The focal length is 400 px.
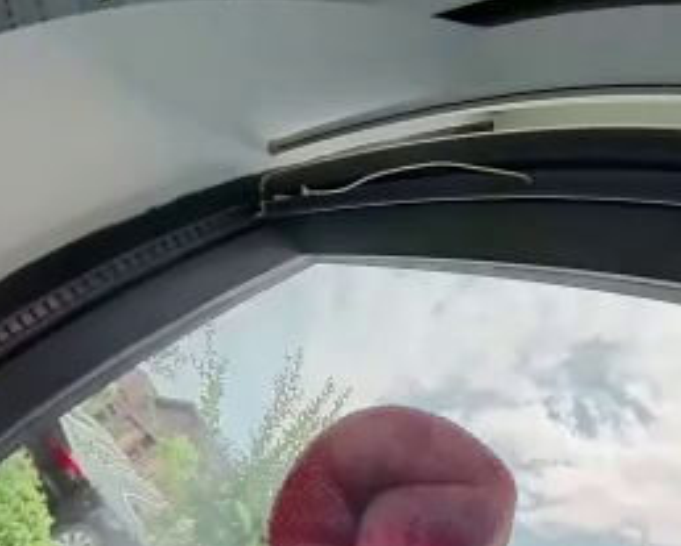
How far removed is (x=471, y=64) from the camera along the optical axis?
3.002ft

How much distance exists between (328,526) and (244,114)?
1.848 ft

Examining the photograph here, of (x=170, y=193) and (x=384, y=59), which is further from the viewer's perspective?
(x=384, y=59)

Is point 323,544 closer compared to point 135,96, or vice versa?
point 323,544

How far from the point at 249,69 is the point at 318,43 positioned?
5.29 inches

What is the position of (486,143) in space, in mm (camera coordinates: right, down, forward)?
(110, -105, 311)

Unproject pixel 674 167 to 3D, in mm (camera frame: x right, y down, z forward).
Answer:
(199, -81, 207)

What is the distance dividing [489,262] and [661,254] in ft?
0.493

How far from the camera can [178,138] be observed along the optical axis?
494 mm

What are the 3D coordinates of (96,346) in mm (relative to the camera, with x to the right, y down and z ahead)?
(-254, 62, 391)

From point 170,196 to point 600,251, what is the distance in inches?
18.01

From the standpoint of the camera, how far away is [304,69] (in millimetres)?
613

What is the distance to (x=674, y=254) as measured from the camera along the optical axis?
0.231 metres

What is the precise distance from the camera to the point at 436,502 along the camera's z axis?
6.7 cm

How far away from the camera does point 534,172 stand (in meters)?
0.268

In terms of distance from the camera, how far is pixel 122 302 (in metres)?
0.412

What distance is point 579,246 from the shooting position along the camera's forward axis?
28.4cm

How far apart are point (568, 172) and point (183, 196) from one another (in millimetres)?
421

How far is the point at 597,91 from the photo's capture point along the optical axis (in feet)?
0.891

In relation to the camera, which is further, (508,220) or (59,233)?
(59,233)

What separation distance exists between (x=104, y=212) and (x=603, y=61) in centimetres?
92.1

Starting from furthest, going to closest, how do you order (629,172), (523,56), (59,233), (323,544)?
1. (523,56)
2. (59,233)
3. (629,172)
4. (323,544)

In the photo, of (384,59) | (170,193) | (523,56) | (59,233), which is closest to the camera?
(59,233)
